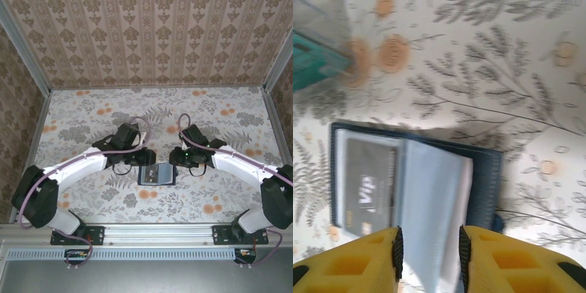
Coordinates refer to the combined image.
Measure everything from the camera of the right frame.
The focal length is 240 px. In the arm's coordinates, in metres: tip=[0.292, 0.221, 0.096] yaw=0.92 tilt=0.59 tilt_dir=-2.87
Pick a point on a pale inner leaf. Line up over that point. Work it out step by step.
Pale inner leaf: pixel (436, 202)
Spot straight below the gripper: (478, 192)
Offset right in the image ~ -0.025 m
Offset up in the image ~ -0.007 m
Image right, in the arm's axes = (cos(yaw), sin(yaw)) = (cos(0.92), sin(0.92)) = (0.606, 0.796)
Image up, in the arm's axes = (-sin(yaw), cos(yaw)) = (-0.796, 0.606)
Move = offset right * image right + offset up * image up = -0.025 * (0.606, 0.796) + (-0.007) * (-0.796, 0.606) = (-0.010, -0.024) m
Goal = tip + move = (0.292, 0.221) + (-0.010, -0.024) = (0.282, 0.197) m
Length of the move = sqrt((-0.010)**2 + (-0.024)**2) = 0.026 m
Lined up before moving (within 0.02 m)? 0.026 >= 0.02, so no
